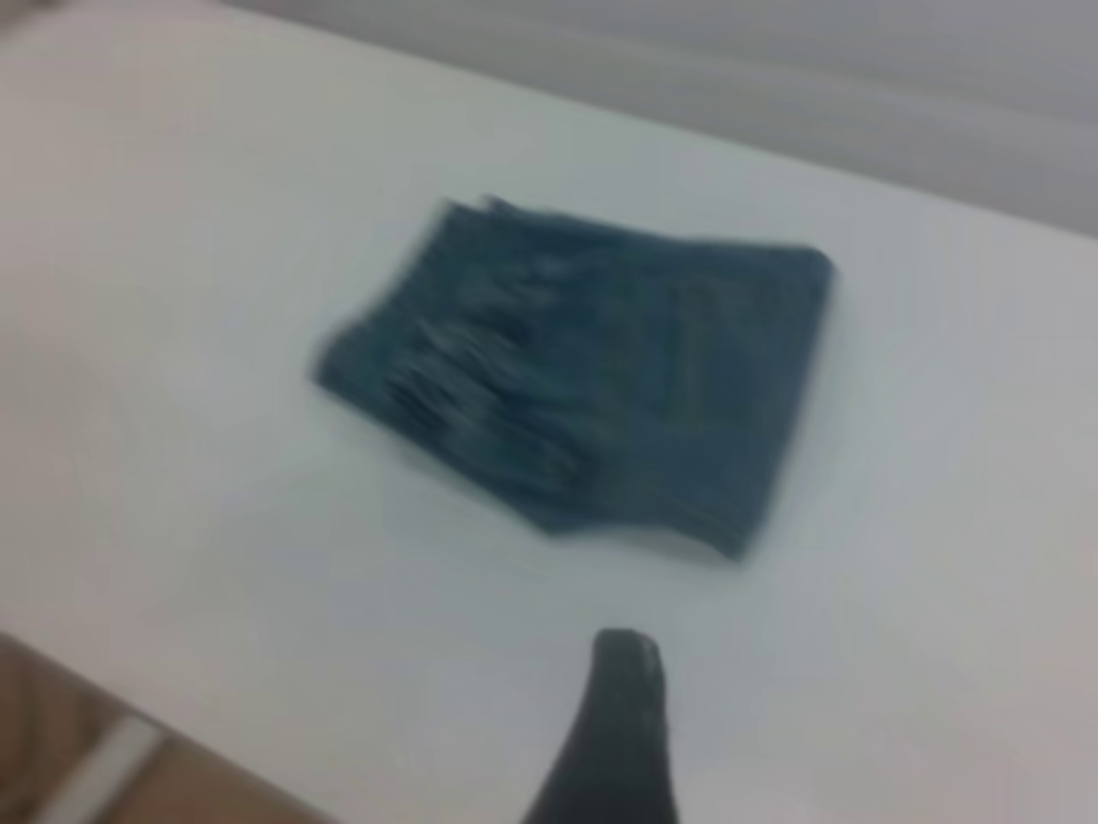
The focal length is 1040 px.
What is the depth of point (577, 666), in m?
0.519
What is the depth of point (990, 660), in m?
0.513
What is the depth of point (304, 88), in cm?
87.9
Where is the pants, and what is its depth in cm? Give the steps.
Pixel: (585, 402)
Edge pixels: (335, 337), (798, 409)
Span in the image = sqrt((798 - 335)**2 + (409 - 337)**2) = 469 px
Real span ~ 28.9 cm
Depth = focal length * real span / span in the image = 1040 * 28.9 / 469 = 64.1 cm
